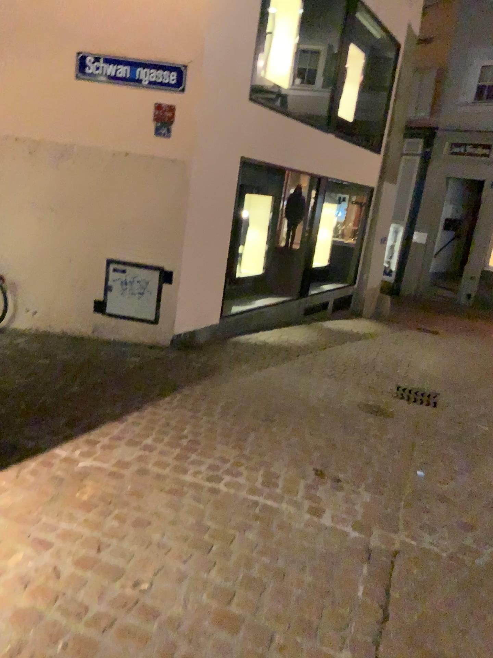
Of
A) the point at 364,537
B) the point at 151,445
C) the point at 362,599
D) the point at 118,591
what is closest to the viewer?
the point at 118,591

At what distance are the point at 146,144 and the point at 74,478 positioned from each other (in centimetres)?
307

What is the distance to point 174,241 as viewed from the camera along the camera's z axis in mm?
4855

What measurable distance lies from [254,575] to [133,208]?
140 inches

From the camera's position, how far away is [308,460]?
3.21m

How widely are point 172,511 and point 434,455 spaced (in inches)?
75.6

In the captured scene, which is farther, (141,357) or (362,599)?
(141,357)

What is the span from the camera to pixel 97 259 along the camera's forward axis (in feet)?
16.4

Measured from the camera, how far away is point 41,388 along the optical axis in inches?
152

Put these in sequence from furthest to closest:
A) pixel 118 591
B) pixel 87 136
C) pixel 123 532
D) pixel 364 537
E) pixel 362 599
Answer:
1. pixel 87 136
2. pixel 364 537
3. pixel 123 532
4. pixel 362 599
5. pixel 118 591

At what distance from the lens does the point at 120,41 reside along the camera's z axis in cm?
450

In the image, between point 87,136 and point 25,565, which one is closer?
point 25,565

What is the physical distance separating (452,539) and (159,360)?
2927 millimetres

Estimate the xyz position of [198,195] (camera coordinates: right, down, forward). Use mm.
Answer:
(-430, -1135, 4895)

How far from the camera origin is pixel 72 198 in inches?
190

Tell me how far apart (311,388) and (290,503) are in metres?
2.08

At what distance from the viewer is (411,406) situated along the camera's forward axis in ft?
15.1

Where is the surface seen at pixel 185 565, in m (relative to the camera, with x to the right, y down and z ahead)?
(-0.23, 0.92, 2.07)

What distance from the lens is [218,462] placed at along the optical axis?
300 cm

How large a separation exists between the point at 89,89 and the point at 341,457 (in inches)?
142

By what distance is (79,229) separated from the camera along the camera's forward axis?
4.91 metres

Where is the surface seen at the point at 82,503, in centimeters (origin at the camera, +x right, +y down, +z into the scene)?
(-73, 81, 243)
